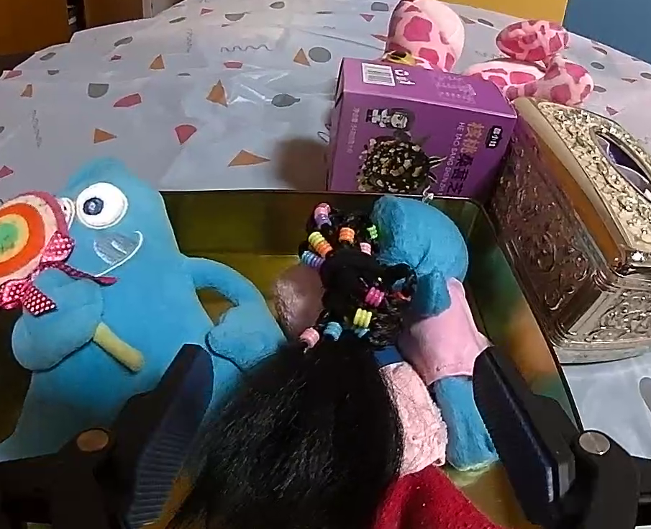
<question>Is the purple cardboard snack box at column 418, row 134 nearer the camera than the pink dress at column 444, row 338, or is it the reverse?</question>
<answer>The pink dress.</answer>
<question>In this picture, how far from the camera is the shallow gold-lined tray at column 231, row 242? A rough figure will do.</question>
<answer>About 283 mm.</answer>
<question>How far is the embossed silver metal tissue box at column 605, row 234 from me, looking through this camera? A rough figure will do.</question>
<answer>About 195 mm.</answer>
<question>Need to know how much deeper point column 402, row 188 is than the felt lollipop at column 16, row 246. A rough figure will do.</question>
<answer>About 138 mm.</answer>
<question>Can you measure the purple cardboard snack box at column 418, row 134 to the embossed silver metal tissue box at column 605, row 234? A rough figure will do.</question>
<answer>About 134 mm.</answer>
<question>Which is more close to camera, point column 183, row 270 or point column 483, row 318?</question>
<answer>Point column 183, row 270.</answer>
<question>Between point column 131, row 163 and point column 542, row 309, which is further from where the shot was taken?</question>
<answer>Point column 131, row 163.</answer>
